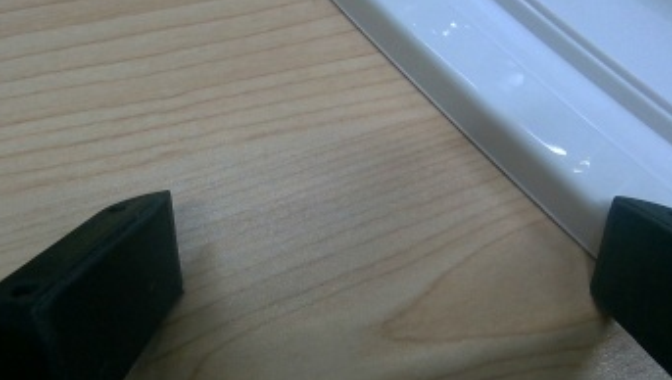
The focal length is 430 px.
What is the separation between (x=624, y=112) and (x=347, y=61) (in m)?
0.077

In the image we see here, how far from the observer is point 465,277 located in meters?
0.098

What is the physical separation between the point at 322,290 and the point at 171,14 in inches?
3.86

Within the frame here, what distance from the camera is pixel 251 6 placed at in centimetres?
13.4

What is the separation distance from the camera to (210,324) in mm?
93

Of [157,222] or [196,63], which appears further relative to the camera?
[196,63]

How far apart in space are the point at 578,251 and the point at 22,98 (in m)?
0.152

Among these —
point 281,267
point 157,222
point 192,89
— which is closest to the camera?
point 157,222

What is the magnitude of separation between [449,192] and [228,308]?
0.196ft

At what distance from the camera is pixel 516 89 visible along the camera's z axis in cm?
11.1

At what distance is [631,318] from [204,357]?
8.4 cm

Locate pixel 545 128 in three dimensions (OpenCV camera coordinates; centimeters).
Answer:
(5.3, -1.5, 10.5)

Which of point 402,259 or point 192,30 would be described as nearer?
point 402,259

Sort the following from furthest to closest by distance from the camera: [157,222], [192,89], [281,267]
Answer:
[192,89], [281,267], [157,222]

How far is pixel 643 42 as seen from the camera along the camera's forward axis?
0.125 metres

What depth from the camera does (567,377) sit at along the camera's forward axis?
3.46 inches

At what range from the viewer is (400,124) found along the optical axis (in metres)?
0.115

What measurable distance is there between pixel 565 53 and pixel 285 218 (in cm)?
9.4

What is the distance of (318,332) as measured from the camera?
9.2 cm

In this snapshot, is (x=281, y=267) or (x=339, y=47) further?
(x=339, y=47)

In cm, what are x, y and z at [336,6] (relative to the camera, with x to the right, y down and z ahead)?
(0.0, -5.8, 13.4)

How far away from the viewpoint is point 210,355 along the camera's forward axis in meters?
0.091

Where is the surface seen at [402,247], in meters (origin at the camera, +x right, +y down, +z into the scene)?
(0.016, 0.014, 0.101)
